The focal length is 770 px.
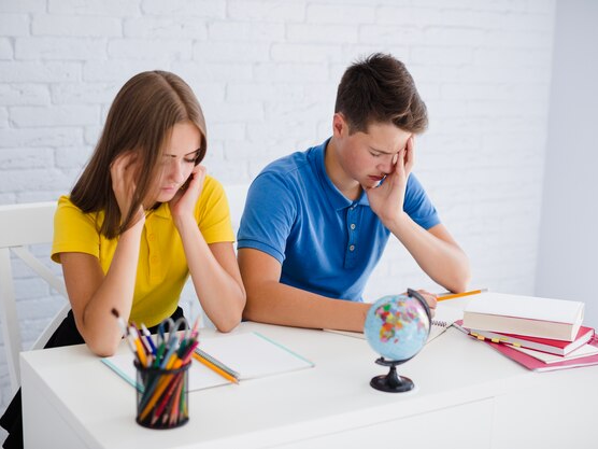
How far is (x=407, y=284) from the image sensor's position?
120 inches

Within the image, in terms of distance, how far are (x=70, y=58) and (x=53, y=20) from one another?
115 millimetres

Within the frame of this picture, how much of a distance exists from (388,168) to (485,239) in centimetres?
162

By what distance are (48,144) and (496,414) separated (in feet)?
5.15

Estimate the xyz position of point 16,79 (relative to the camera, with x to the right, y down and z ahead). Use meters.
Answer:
(-0.81, -0.42, 2.22)

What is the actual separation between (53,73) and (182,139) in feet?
3.02

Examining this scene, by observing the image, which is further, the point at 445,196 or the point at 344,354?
the point at 445,196

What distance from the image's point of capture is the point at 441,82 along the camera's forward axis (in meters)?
3.01

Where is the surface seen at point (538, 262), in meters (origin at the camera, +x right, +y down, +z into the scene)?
(1.06, 0.17, 3.41)

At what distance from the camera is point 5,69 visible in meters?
2.20

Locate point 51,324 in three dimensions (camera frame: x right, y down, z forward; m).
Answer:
(-0.55, 0.22, 1.71)

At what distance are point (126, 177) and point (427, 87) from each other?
5.73 feet

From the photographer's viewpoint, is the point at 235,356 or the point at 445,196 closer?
the point at 235,356

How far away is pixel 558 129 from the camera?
10.7 feet

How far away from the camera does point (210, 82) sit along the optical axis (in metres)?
2.53

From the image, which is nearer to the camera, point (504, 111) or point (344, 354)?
point (344, 354)

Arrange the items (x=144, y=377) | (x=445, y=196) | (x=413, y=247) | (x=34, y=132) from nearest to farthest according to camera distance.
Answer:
(x=144, y=377) → (x=413, y=247) → (x=34, y=132) → (x=445, y=196)

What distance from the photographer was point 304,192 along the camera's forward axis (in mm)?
1778

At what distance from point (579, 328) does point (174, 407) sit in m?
0.84

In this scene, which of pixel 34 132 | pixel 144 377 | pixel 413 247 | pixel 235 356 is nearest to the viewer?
pixel 144 377

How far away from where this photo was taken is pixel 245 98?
2.60 meters

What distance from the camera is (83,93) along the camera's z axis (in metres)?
2.32

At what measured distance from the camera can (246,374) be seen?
1.25m
